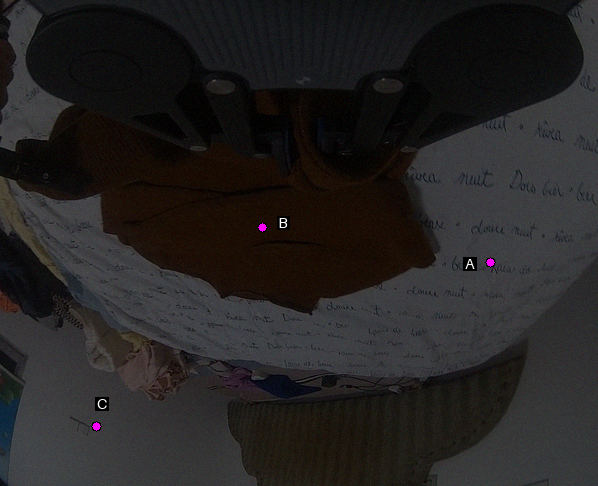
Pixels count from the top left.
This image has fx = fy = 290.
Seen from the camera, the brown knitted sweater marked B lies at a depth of 347 millimetres.
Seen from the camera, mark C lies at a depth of 1386 millimetres.
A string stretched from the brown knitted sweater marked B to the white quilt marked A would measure 309 millimetres.
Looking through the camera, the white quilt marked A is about 323 millimetres away.
